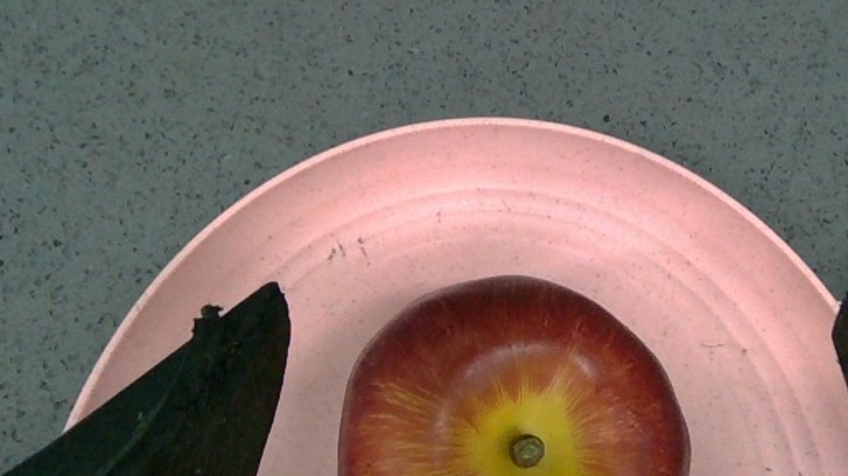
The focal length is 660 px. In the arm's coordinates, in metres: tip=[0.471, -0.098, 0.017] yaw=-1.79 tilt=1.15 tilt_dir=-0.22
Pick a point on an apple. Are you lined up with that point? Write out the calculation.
Apple: pixel (514, 429)
Where the gripper would land if lowered straight down: (545, 383)
Error right in the image ≈ -0.005 m
Error up in the image ≈ -0.008 m
Image right, in the arm's axes = (cos(yaw), sin(yaw)) = (cos(-1.79), sin(-1.79)) = (-0.217, -0.976)
Image up, in the arm's axes = (-sin(yaw), cos(yaw)) = (0.976, -0.217)
Move = error right × image right + error up × image up = -0.005 × (-0.217, -0.976) + (-0.008) × (0.976, -0.217) = (-0.007, 0.007) m
New position = tip + move = (0.471, -0.098) + (-0.007, 0.007) = (0.464, -0.091) m
Distance to move = √((-0.007)² + 0.007²) = 0.010 m
Lined up (within 0.02 m)? 0.010 < 0.02, so yes
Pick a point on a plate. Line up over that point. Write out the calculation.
Plate: pixel (396, 214)
Where the gripper would land if lowered straight down: (545, 383)
Error right in the image ≈ -0.041 m
Error up in the image ≈ 0.073 m
Image right, in the arm's axes = (cos(yaw), sin(yaw)) = (cos(-1.79), sin(-1.79)) = (-0.217, -0.976)
Image up, in the arm's axes = (-sin(yaw), cos(yaw)) = (0.976, -0.217)
Move = error right × image right + error up × image up = -0.041 × (-0.217, -0.976) + 0.073 × (0.976, -0.217) = (0.080, 0.024) m
New position = tip + move = (0.471, -0.098) + (0.080, 0.024) = (0.551, -0.074) m
Distance to move = √(0.080² + 0.024²) = 0.084 m
Lined up before the move (within 0.02 m)? 0.084 ≥ 0.02, so no
